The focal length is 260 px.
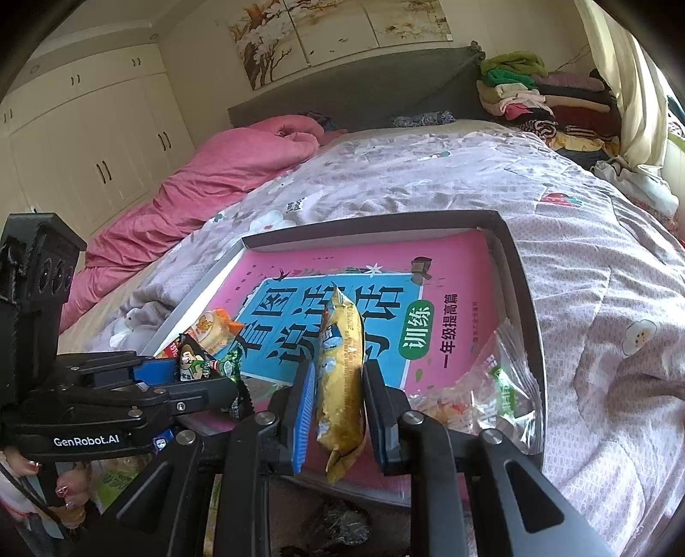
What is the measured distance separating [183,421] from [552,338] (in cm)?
23.3

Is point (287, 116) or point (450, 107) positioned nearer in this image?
point (287, 116)

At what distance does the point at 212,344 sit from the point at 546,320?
247 mm

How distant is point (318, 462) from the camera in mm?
115

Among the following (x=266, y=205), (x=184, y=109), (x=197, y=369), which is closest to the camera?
(x=197, y=369)

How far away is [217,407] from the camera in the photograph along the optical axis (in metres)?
0.13

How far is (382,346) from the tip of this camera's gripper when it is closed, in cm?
4.7

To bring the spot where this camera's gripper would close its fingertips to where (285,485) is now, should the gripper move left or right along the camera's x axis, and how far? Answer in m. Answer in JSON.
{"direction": "left", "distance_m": 0.030}

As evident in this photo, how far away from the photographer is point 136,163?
164.8 cm

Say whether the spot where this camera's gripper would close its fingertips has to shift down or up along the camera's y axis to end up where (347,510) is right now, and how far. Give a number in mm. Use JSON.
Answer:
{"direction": "down", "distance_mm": 59}

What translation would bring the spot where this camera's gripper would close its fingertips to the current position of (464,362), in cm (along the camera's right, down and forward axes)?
(7.1, 0.0, 0.8)

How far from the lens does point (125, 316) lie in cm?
32.0

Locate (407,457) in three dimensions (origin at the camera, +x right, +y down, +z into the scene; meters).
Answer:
(0.021, 0.048, 0.067)

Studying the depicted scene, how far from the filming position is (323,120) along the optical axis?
1.54m

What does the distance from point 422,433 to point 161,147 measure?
3001 mm

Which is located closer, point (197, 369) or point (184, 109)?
point (197, 369)

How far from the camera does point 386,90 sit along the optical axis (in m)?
1.41

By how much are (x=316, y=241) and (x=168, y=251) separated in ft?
1.89

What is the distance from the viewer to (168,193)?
60.2 centimetres

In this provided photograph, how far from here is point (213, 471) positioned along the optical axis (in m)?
0.06

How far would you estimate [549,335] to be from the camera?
0.393 ft

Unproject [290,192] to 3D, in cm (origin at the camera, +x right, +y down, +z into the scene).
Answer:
(-10.4, -23.0, 52.3)

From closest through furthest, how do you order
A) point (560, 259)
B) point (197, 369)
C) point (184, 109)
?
point (197, 369) < point (560, 259) < point (184, 109)

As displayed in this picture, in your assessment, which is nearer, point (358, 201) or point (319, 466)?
point (319, 466)

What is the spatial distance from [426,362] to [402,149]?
0.68 metres

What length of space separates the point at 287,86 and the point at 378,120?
0.86 meters

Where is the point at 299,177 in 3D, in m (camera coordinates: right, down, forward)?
(-0.106, -0.327, 0.644)
